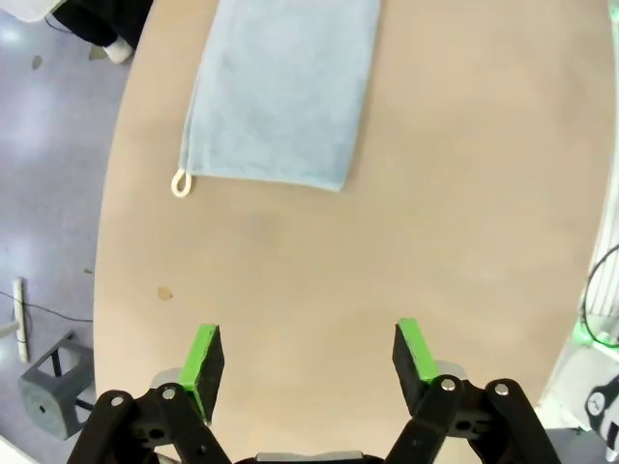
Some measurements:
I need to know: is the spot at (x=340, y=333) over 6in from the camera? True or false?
True

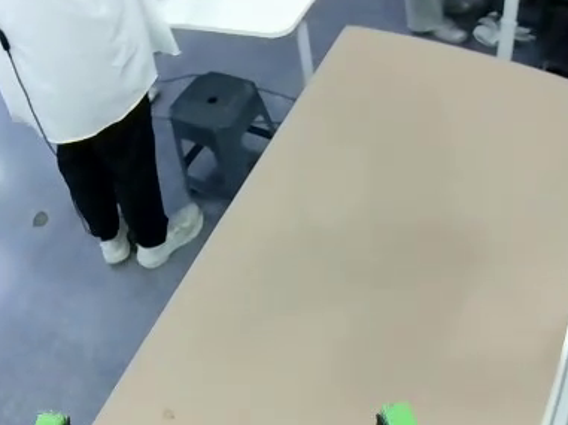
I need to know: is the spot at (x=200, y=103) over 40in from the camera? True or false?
True

